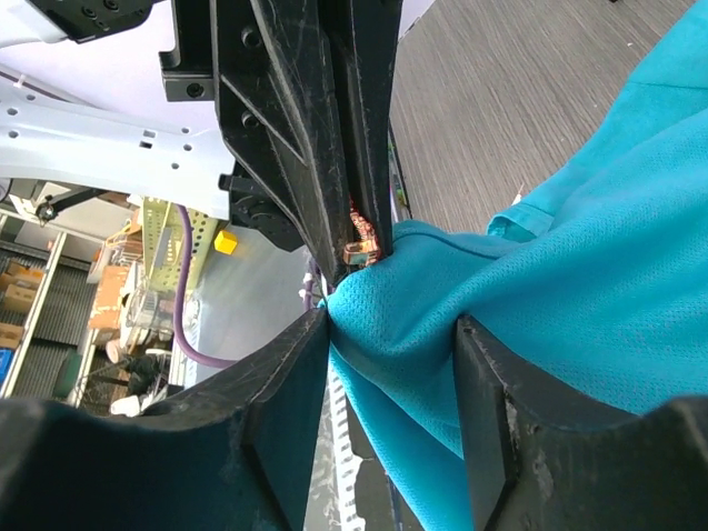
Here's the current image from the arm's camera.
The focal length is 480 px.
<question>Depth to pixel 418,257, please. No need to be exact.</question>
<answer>14cm</answer>
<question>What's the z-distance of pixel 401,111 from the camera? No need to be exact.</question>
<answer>53cm</answer>
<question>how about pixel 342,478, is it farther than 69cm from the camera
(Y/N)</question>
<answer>N</answer>
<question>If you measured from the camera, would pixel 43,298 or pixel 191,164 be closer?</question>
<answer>pixel 191,164</answer>
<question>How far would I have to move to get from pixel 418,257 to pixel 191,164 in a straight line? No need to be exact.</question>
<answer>30cm</answer>
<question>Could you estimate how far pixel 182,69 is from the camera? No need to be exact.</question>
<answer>17cm</answer>
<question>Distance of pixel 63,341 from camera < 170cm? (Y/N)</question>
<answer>N</answer>
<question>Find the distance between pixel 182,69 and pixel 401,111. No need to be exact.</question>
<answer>38cm</answer>
